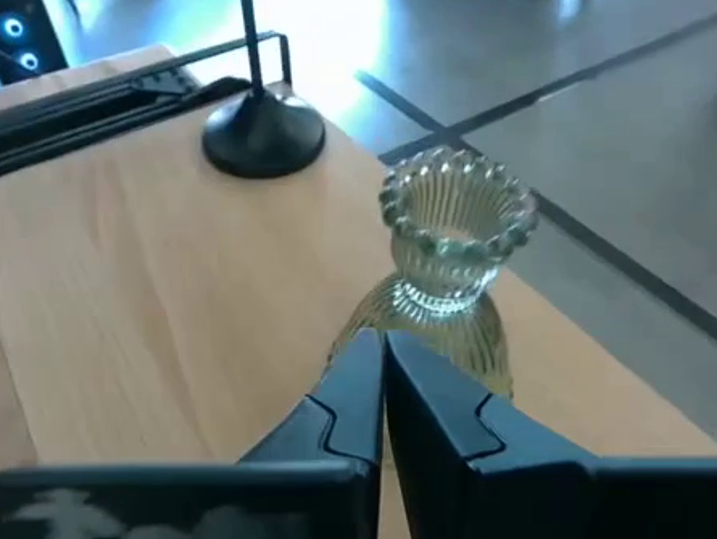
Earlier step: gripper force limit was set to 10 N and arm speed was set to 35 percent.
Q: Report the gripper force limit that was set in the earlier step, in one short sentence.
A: The gripper force limit was set to 10 N.
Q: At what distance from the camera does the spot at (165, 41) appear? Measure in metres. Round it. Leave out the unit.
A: 2.5
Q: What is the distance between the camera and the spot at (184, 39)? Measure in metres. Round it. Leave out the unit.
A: 2.5
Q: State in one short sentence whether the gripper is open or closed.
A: The gripper is closed or very nearly so, with its finger tips together.
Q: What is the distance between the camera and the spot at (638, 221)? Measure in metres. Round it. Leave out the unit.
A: 1.7
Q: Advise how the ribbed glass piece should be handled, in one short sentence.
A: Grip it gently around its narrow neck, since glass can break or slip if squeezed too hard.
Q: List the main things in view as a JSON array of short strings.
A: ["ribbed glass vase or holder", "black round base with an upright rod", "black metal frame", "light wooden tabletop", "grey tiled floor", "black gripper fingers"]
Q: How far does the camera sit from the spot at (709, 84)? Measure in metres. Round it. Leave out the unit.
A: 2.2
